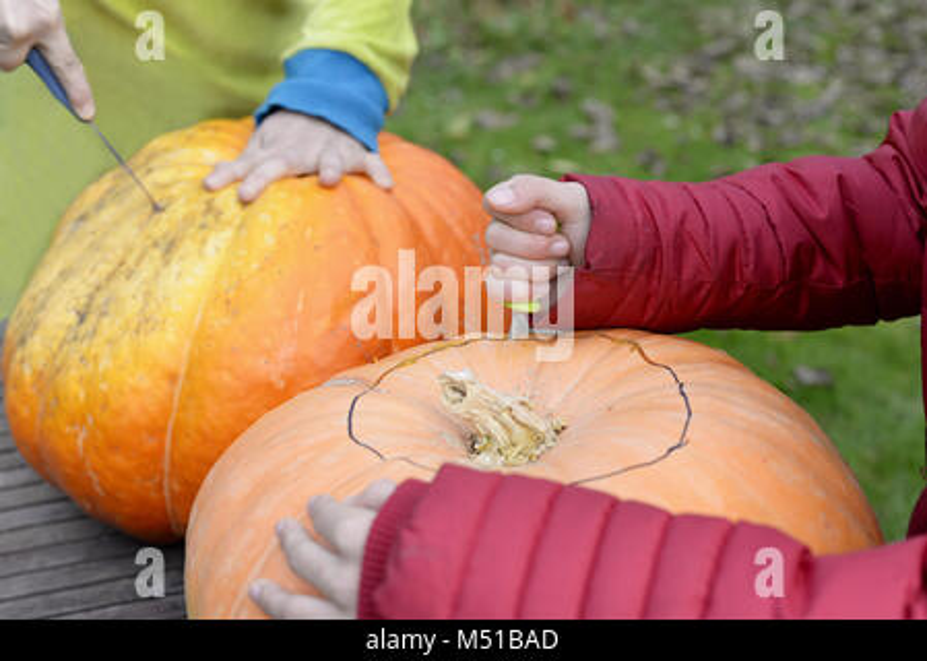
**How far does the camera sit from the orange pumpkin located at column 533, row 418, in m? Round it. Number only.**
0.83

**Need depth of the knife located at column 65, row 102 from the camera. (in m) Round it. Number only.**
0.96

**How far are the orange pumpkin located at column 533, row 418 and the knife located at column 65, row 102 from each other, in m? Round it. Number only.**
0.38

